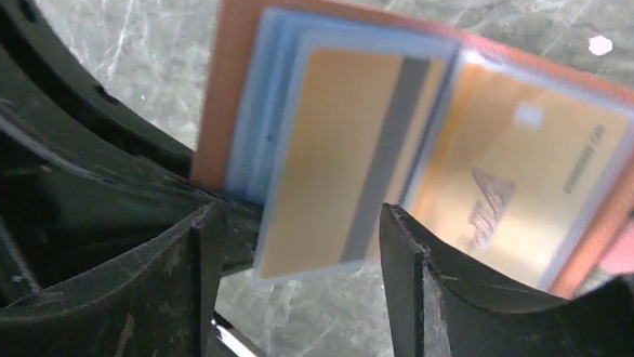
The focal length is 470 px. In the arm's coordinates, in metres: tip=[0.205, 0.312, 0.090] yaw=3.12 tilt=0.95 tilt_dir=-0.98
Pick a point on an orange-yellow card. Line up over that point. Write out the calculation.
Orange-yellow card: at (329, 148)
Where the gripper would land: (359, 198)
Gap right in the picture ≈ -0.001 m
Gap up in the picture ≈ 0.019 m
Picture right, in the arm's axes = (cos(yaw), sin(yaw)) = (cos(3.12), sin(3.12)) = (-1.000, 0.022)
Picture up, in the arm's axes = (-sin(yaw), cos(yaw)) = (-0.022, -1.000)
Move = gap right · picture right + gap up · picture up = -0.001 · (-1.000, 0.022) + 0.019 · (-0.022, -1.000) = (0.001, -0.019) m
Goal = tip + move = (0.205, 0.312) + (0.001, -0.019) = (0.206, 0.293) m
Length of the move = √(0.001² + (-0.019)²) = 0.019 m
Lined up before the move (within 0.02 m)? 0.019 < 0.02, so yes
